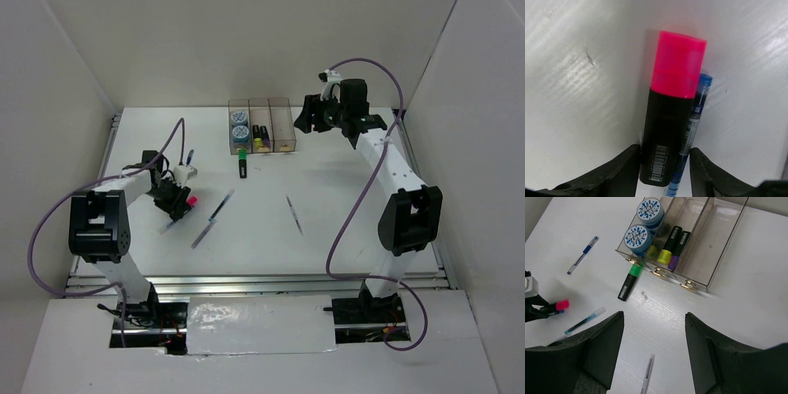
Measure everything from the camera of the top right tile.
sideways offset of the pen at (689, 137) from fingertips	Right: 1.8 cm.
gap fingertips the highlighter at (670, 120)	3.1 cm.
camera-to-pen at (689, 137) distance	14.3 cm.
